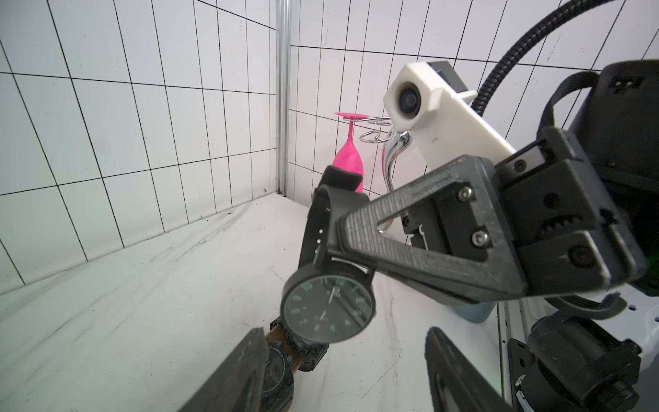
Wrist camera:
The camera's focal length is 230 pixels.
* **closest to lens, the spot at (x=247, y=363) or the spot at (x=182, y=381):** the spot at (x=247, y=363)
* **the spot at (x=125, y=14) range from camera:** 38.3 centimetres
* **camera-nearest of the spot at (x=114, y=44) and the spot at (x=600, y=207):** the spot at (x=600, y=207)
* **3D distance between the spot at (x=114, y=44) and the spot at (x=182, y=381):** 51.2 centimetres
